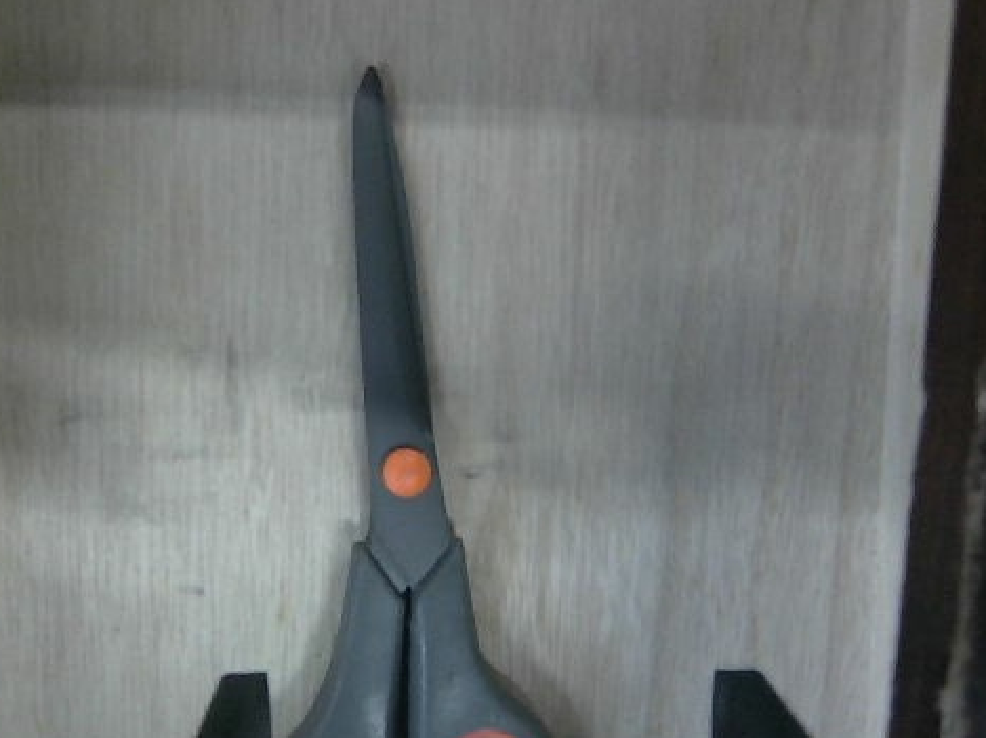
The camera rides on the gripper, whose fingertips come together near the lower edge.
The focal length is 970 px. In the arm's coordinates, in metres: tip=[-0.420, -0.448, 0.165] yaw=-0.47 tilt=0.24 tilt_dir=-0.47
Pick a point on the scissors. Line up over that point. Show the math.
Scissors: at (408, 697)
Going straight down, the gripper lands at: (425, 626)
Error right in the image ≈ -0.003 m
Error up in the image ≈ -0.016 m
Image right, in the arm's axes = (cos(yaw), sin(yaw)) = (cos(-0.47), sin(-0.47)) = (0.892, -0.453)
Image up, in the arm's axes = (-sin(yaw), cos(yaw)) = (0.453, 0.892)
Move = error right * image right + error up * image up = -0.003 * (0.892, -0.453) + (-0.016) * (0.453, 0.892) = (-0.010, -0.013) m
Goal = tip + move = (-0.420, -0.448) + (-0.010, -0.013) = (-0.430, -0.461) m
Length of the move = sqrt((-0.010)^2 + (-0.013)^2) = 0.016 m
Lined up to begin with (within 0.02 m)? 0.016 < 0.02, so yes
